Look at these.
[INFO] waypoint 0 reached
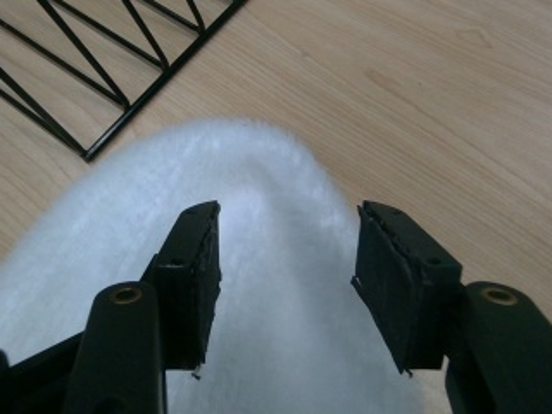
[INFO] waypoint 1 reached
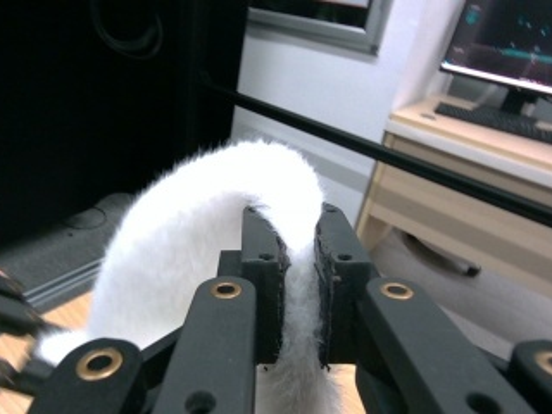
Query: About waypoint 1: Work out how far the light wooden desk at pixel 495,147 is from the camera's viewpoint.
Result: 115.2 cm.
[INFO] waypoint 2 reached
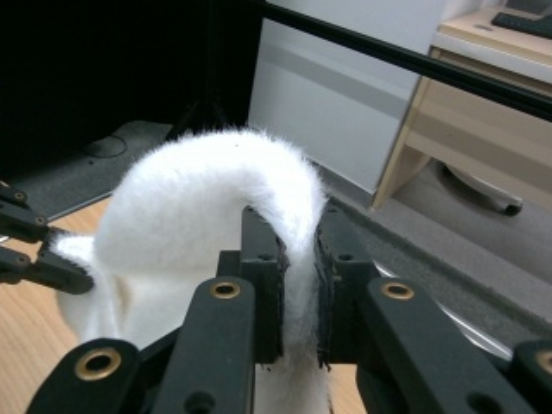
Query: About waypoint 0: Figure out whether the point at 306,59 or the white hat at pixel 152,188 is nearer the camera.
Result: The white hat at pixel 152,188.
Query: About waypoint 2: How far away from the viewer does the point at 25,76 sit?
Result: 125.4 cm.
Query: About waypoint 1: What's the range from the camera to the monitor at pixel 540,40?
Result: 128.5 cm.
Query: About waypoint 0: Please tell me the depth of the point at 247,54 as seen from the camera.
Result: 21.0 cm.
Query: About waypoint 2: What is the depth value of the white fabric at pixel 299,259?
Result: 9.3 cm.
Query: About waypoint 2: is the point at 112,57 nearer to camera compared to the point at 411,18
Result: No.
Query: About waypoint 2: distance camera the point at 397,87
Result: 130.4 cm.
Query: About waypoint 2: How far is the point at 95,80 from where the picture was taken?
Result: 146.0 cm.
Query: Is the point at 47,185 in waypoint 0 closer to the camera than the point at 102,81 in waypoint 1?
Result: Yes.
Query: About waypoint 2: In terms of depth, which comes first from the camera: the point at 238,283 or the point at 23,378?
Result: The point at 238,283.
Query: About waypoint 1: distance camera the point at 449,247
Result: 137.2 cm.
